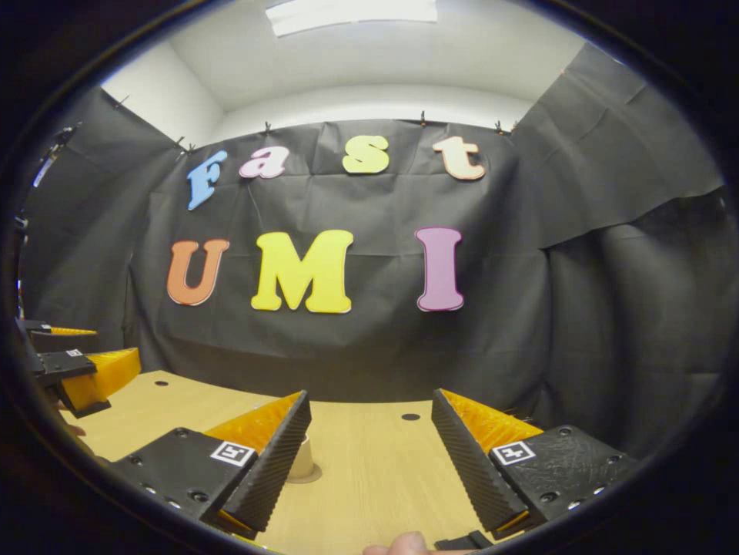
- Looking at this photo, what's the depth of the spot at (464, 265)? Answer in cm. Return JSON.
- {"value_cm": 76.3}
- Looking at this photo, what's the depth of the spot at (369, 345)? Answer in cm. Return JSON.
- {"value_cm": 73.5}
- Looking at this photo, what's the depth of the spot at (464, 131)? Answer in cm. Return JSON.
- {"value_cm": 93.4}
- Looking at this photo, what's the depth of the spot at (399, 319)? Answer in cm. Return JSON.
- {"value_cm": 73.9}
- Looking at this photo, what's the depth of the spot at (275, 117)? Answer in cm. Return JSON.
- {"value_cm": 137.0}
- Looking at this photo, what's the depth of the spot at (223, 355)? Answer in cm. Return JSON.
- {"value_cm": 75.4}
